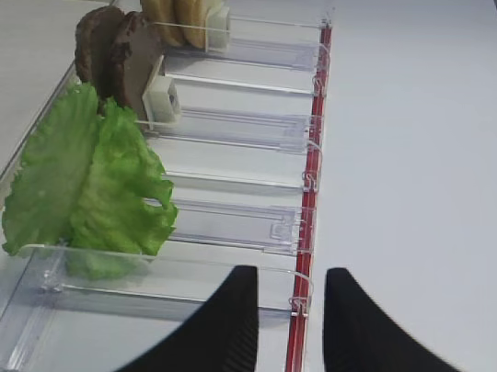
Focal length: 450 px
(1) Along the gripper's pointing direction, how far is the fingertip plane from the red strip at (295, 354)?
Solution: About 12.1 centimetres
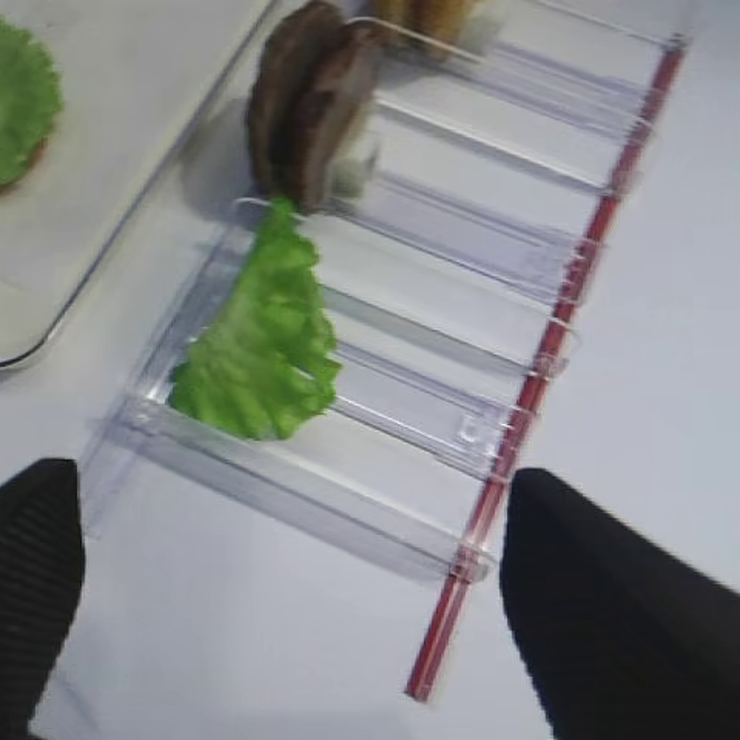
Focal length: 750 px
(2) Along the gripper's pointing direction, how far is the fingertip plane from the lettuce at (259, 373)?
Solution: About 19.2 centimetres
